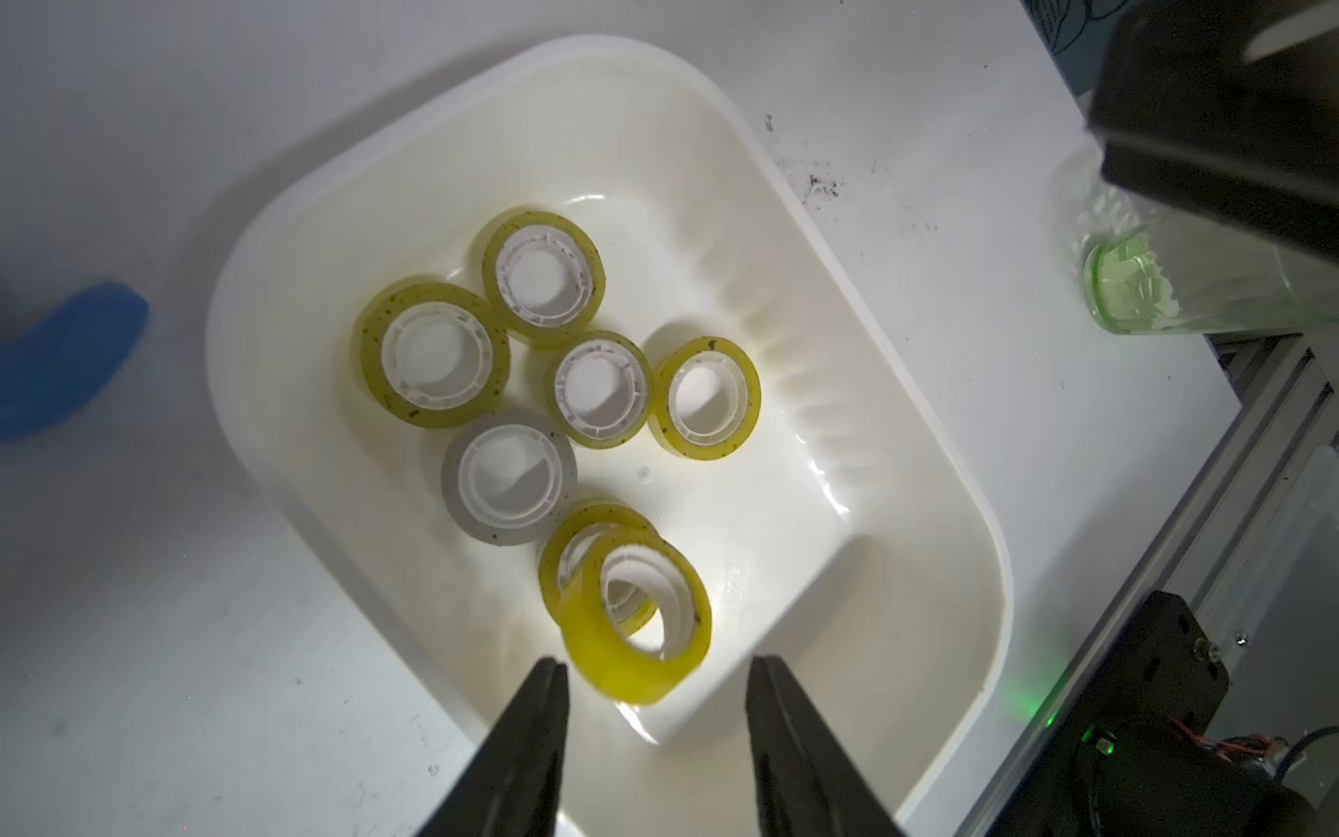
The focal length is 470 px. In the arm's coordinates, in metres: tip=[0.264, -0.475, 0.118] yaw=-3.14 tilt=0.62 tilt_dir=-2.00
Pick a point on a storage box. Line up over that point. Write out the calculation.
Storage box: at (833, 581)
Spot straight below the gripper: (591, 563)
Gap right in the picture ≈ 0.112 m
Gap up in the picture ≈ -0.013 m
Picture right, in the arm's axes = (cos(yaw), sin(yaw)) = (cos(-3.14), sin(-3.14)) = (-1.000, -0.002)
Picture up, in the arm's axes = (-sin(yaw), cos(yaw)) = (0.002, -1.000)
Move = gap right × picture right + gap up × picture up = 0.112 × (-1.000, -0.002) + (-0.013) × (0.002, -1.000) = (-0.112, 0.013) m
Goal = tip + move = (0.264, -0.475) + (-0.112, 0.013) = (0.152, -0.462) m
Distance to move = √((-0.112)² + 0.013²) = 0.113 m
Lined up to begin with (within 0.02 m)? 0.113 ≥ 0.02, so no
